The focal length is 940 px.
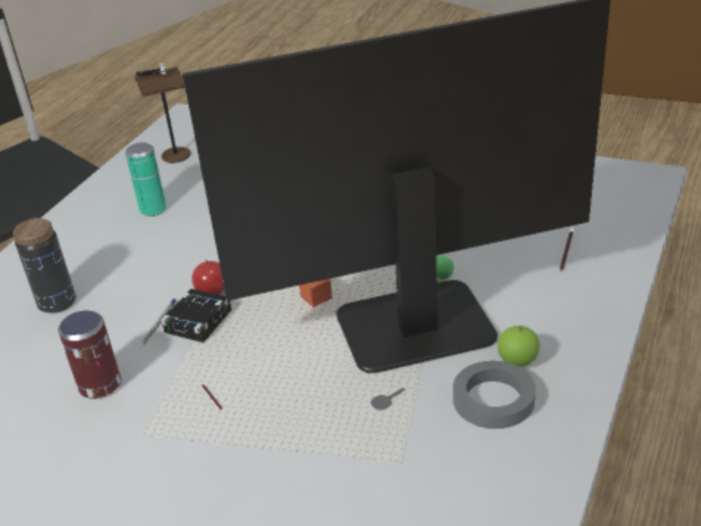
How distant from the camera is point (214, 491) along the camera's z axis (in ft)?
4.00

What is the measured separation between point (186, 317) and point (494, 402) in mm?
501

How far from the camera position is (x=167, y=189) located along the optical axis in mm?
1873

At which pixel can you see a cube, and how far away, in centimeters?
(317,292), 151.2 centimeters

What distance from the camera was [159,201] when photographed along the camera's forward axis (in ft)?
5.84

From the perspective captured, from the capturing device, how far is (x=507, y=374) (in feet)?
4.38

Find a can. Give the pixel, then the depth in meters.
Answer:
[146,179], 1.742 meters

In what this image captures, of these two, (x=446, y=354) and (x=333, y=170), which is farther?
(x=446, y=354)

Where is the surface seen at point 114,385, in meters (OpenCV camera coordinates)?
(-0.351, 0.181, 1.382)

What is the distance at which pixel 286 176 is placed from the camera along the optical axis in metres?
1.25

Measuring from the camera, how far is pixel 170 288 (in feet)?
5.24

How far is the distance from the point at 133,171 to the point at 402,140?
66.0 cm

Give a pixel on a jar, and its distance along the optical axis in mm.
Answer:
[44, 265], 1504 mm

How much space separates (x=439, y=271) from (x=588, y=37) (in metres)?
0.45

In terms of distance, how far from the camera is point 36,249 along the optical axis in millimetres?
1484

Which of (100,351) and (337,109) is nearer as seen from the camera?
(337,109)

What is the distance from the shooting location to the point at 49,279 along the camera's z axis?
4.985 ft

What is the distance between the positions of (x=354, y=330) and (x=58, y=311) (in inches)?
19.86

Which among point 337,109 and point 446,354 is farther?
point 446,354

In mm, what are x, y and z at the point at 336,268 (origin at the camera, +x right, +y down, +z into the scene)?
(-20, 9, 1359)
